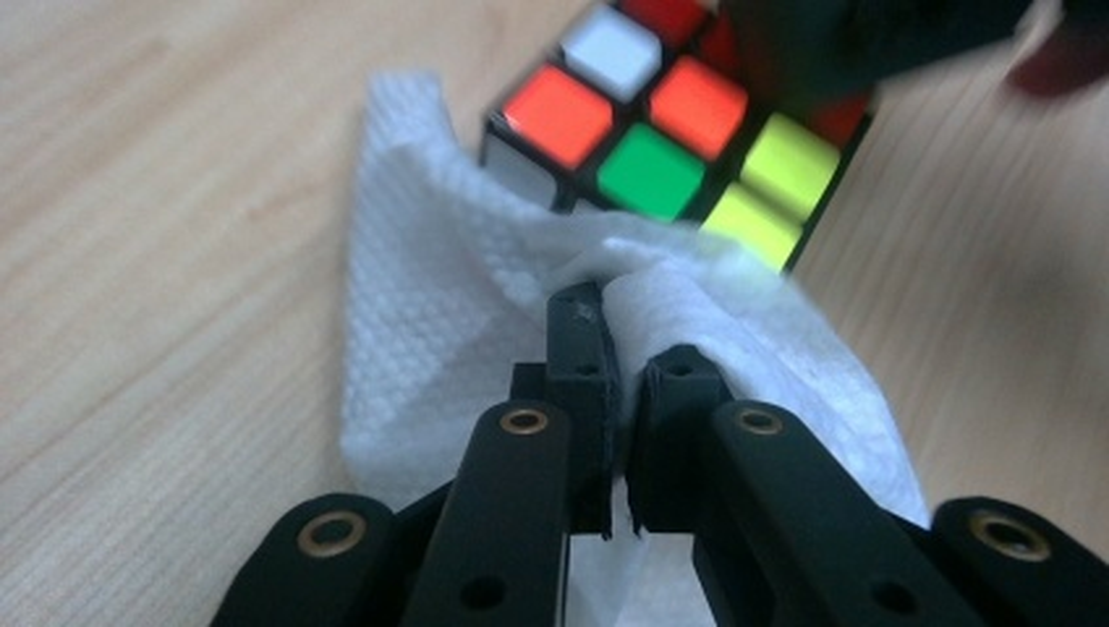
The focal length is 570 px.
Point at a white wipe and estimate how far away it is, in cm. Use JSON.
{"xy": [464, 254], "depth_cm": 12.0}
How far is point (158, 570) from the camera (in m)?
0.11
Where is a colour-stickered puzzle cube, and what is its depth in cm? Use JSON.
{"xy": [629, 129], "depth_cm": 9.7}
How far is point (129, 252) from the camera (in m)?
0.13
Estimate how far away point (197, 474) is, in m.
0.12
